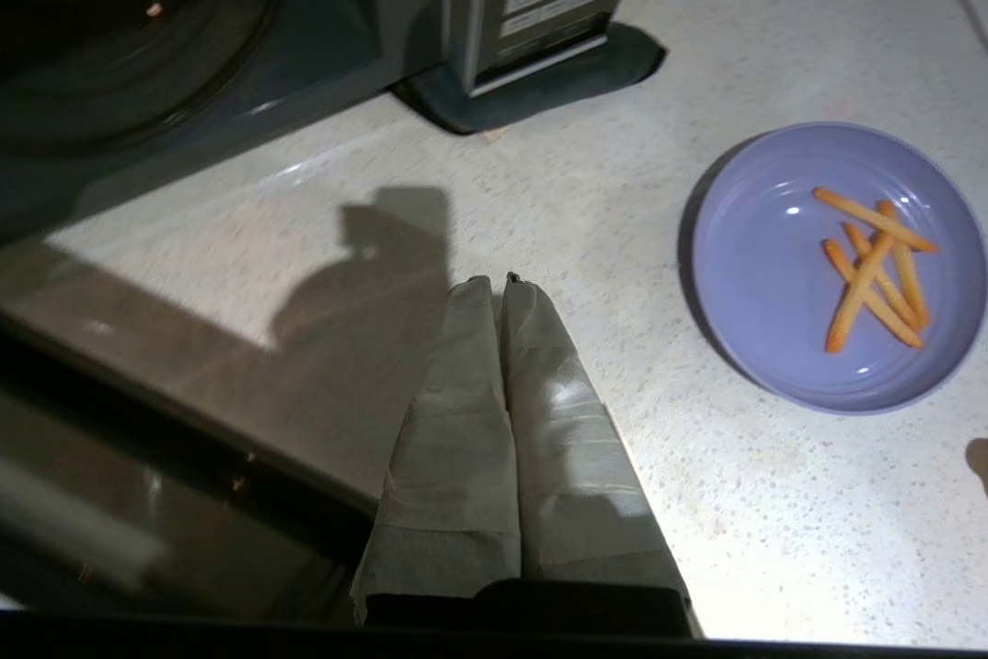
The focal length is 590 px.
Prompt: Before I do anything, I need to know how wide the purple plate is.
Response: 0.196 m

Prompt: Give the depth of the purple plate relative to the camera.
Response: 0.394 m

